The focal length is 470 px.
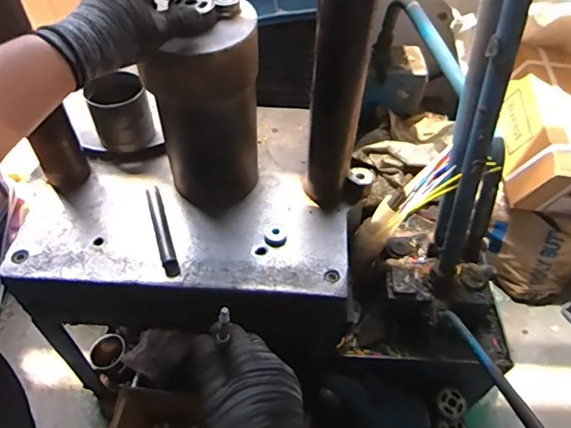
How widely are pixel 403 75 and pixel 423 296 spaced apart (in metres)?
0.466

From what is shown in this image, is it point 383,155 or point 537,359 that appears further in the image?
point 537,359

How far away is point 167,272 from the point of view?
0.609m

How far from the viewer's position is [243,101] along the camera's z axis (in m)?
0.564

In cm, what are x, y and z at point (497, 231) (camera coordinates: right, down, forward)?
(45.9, 3.8, 101.2)

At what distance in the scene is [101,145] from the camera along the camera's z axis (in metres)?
0.731

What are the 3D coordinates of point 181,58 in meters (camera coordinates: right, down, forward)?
(-0.110, -0.164, 0.494)

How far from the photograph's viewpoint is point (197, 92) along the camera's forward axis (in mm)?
531

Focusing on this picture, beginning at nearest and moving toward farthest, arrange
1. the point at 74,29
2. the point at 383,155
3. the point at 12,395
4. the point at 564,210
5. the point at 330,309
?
the point at 74,29, the point at 12,395, the point at 330,309, the point at 383,155, the point at 564,210

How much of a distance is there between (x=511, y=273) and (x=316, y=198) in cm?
57.8

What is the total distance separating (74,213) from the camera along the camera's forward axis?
26.26 inches

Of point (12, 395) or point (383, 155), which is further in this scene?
point (383, 155)

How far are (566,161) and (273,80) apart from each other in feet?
1.850

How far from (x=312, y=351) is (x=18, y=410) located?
37.6cm

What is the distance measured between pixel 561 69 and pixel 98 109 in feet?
3.045

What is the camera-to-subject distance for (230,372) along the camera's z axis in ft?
1.375

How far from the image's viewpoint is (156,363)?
2.899ft

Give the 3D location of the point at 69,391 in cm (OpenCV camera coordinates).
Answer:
(-42.6, 35.1, 92.6)

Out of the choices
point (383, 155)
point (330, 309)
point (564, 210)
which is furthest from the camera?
point (564, 210)

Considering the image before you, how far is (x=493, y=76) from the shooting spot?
0.495 m

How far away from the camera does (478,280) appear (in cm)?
70.5

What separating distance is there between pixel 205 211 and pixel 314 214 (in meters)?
0.157
